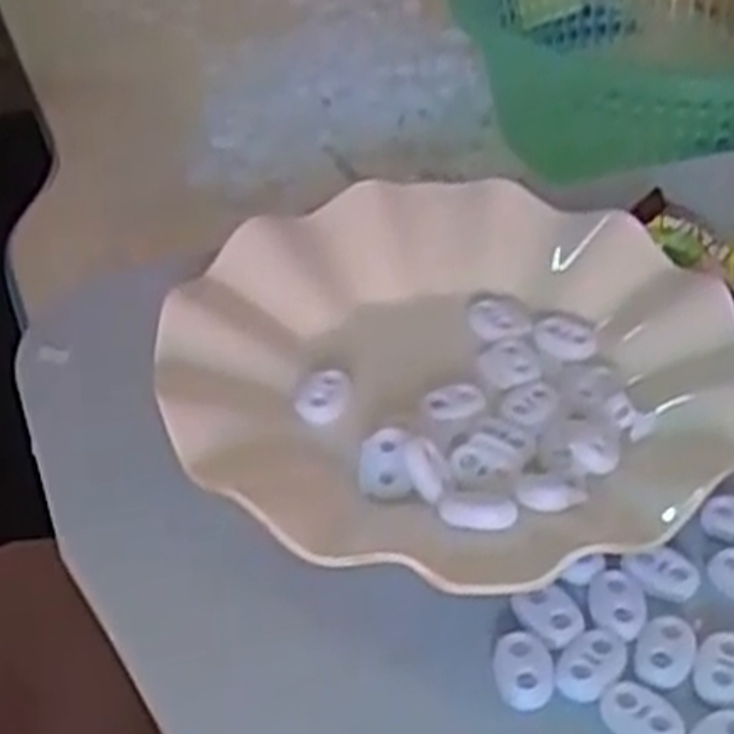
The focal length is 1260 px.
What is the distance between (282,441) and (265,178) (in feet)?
0.985

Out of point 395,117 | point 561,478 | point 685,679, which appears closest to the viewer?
point 685,679

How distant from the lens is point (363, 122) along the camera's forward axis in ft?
2.160

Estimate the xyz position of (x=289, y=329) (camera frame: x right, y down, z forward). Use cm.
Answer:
(-2.5, -1.2, 41.3)

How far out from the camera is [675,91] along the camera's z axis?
53.5cm

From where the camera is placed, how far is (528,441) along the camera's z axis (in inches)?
14.69

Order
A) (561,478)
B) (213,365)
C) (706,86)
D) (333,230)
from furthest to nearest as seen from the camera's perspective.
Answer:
(706,86), (333,230), (213,365), (561,478)

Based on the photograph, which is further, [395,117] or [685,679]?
[395,117]

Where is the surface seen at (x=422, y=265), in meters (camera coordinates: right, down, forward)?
(0.019, -0.035, 0.433)

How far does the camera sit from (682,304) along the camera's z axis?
40.7 cm

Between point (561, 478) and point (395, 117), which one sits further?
point (395, 117)

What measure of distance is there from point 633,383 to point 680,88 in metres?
0.195

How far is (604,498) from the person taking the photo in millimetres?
349

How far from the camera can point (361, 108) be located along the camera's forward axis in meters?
0.667

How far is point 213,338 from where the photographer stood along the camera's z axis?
40.2 centimetres

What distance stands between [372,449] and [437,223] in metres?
0.107

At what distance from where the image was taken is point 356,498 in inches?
14.11

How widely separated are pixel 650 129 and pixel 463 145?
108 mm

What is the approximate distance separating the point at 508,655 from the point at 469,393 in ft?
0.319

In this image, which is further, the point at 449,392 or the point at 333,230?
the point at 333,230

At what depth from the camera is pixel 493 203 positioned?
44.2cm

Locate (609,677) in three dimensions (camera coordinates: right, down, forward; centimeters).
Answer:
(6.2, 7.9, 31.6)

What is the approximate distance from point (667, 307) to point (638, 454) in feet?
0.221
